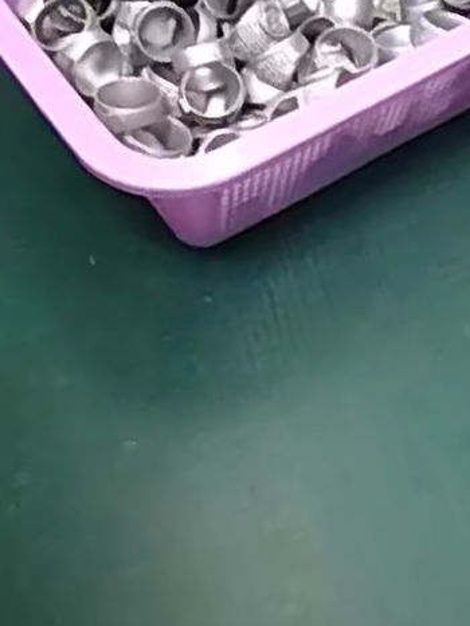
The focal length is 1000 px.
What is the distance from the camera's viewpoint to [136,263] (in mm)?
395

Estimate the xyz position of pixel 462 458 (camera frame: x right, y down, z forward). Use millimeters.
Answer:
(78, 50, 343)

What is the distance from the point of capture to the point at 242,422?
35.8cm

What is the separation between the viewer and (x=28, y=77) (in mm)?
339

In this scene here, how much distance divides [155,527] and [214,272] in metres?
0.102

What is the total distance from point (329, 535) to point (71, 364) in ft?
0.370

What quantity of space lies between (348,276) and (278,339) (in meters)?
0.039

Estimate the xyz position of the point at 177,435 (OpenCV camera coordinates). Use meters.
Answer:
(-0.020, 0.043, 0.357)

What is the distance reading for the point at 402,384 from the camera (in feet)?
1.186

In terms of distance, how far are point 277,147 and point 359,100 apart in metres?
0.035

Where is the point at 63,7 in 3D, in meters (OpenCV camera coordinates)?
(-0.070, -0.125, 0.408)

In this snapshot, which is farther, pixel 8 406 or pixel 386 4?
pixel 386 4

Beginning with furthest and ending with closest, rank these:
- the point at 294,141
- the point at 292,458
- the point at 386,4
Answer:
the point at 386,4, the point at 292,458, the point at 294,141

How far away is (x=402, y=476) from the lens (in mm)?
340

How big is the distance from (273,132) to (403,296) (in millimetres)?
98

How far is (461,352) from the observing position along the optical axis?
1.205 feet

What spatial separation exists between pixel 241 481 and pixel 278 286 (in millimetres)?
78

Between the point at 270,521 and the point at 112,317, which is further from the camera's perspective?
the point at 112,317

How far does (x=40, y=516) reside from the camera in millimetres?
344

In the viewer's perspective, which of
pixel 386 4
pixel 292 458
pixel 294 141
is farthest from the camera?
pixel 386 4

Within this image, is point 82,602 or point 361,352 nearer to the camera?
point 82,602

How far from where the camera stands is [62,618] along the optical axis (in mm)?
325

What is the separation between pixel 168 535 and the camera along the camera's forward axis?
0.338 m
